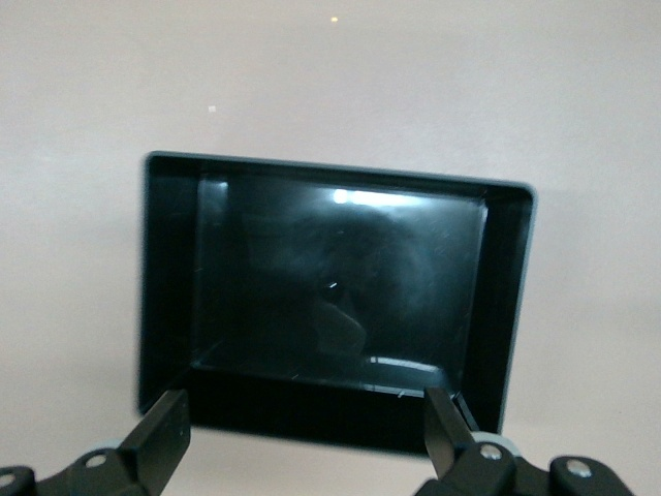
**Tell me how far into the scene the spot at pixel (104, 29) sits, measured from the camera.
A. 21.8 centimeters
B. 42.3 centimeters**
B.

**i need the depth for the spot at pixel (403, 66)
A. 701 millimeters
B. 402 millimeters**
B.

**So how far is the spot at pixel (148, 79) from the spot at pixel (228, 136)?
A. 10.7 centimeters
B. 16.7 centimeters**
A.

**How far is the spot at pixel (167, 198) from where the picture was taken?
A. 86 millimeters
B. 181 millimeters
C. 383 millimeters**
C.

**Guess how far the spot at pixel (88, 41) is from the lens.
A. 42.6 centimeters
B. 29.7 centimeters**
A.

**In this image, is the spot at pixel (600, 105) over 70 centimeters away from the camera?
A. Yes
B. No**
B.

